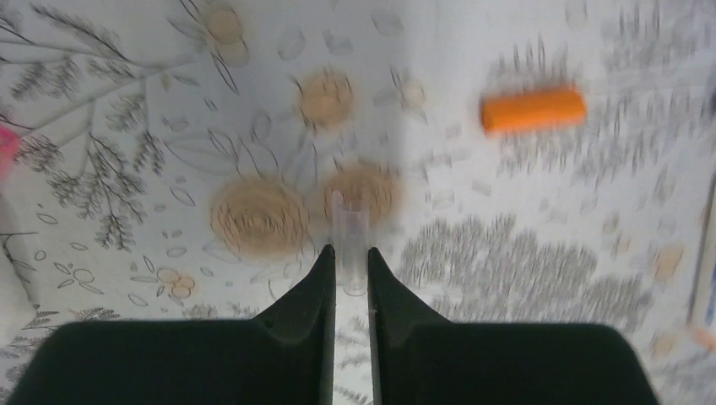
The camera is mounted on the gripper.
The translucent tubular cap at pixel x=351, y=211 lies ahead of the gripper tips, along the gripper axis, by 0.4 inches.
